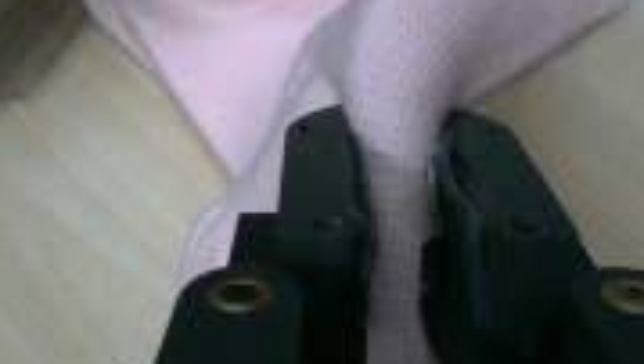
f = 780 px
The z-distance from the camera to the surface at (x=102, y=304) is 189 mm.
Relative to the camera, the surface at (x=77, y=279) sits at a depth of 193 mm.
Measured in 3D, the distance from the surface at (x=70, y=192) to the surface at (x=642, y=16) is 140 mm.
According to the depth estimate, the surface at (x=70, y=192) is 197 mm from the camera.
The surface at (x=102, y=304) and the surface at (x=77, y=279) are 10 mm apart.
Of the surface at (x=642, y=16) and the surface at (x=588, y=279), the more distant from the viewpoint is the surface at (x=642, y=16).
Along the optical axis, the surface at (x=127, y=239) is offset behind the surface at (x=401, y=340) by 95 mm.
